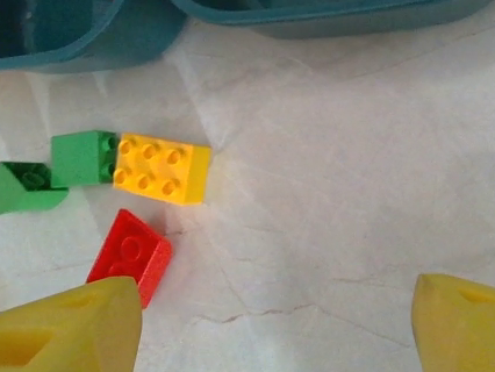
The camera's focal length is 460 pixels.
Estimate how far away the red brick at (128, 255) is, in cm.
25.1
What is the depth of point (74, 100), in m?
0.297
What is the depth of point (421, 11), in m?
0.173
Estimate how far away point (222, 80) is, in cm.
25.3
